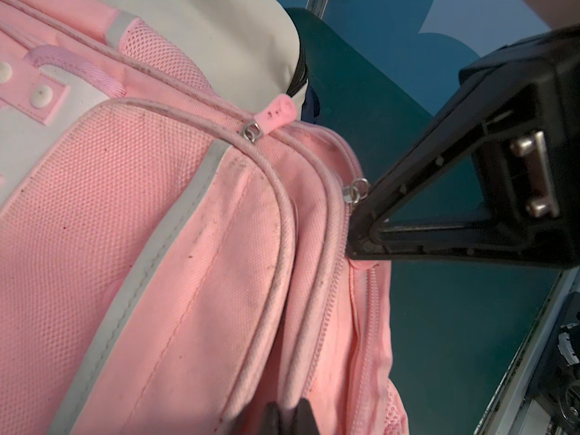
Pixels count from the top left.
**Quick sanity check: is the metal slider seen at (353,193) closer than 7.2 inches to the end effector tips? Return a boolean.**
true

